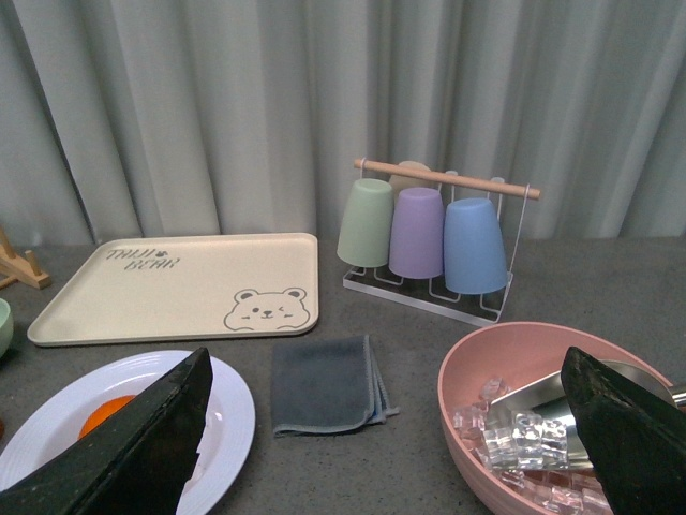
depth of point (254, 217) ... 30.0 inches
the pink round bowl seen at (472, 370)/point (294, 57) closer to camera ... The pink round bowl seen at (472, 370)
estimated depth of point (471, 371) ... 16.2 inches
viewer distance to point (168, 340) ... 21.9 inches
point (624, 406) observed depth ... 3.2 inches
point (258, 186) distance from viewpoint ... 28.7 inches
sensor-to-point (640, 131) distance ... 27.7 inches
